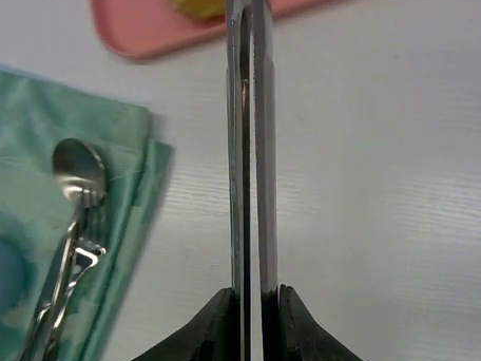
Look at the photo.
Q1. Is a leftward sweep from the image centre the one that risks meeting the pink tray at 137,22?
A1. yes

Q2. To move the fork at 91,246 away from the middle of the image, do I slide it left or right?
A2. left

